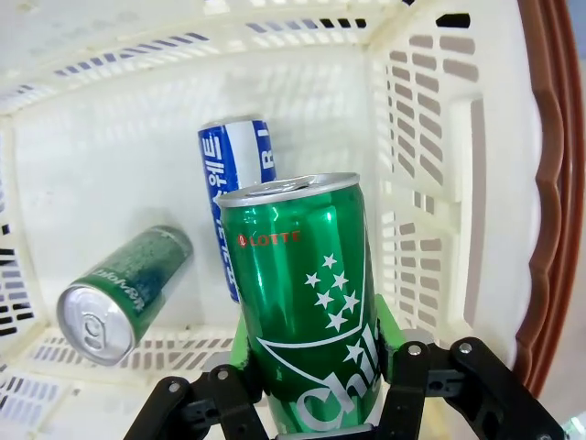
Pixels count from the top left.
The picture puts the surface at (105,104) at a depth of 248 mm.
The picture puts the surface at (527,72) at a depth of 75 mm.
The picture puts the green can at (307,303) at a depth of 98 mm.
The picture puts the surface at (294,20) at a depth of 178 mm.
The picture puts the surface at (297,391) at a depth of 105 mm.
The picture puts the surface at (504,353) at a depth of 100 mm.
The distance from the camera to the surface at (103,91) is 245 mm.
